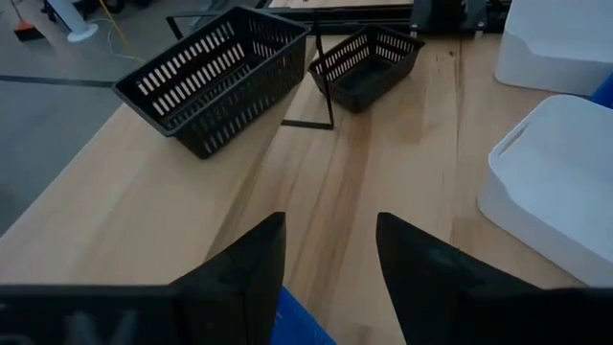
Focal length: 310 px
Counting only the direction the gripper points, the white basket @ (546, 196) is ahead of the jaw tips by 22.2 cm.
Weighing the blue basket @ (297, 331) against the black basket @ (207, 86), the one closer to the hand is the blue basket.
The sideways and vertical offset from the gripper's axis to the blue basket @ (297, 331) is 2.1 cm to the left and 18.6 cm down.
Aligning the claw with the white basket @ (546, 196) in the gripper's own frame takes 25.7 cm to the right and 8.5 cm down.
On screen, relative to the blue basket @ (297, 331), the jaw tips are higher.
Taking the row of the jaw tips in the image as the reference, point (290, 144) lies above it.
